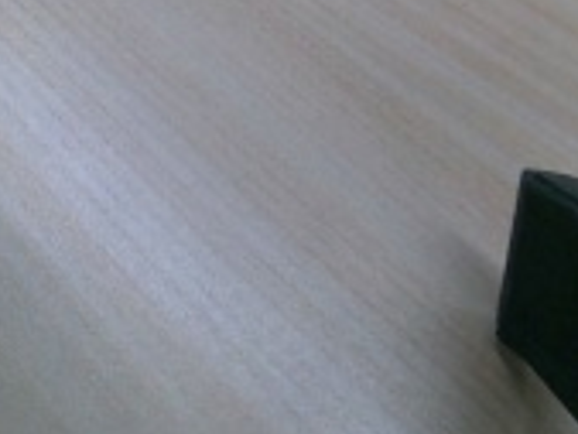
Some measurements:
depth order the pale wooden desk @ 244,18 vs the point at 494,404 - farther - The pale wooden desk @ 244,18
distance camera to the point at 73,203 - 4 inches
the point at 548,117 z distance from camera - 5 inches
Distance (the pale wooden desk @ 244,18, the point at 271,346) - 2 inches
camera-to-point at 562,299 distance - 3 inches
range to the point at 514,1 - 5 inches
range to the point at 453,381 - 4 inches
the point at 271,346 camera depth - 4 inches
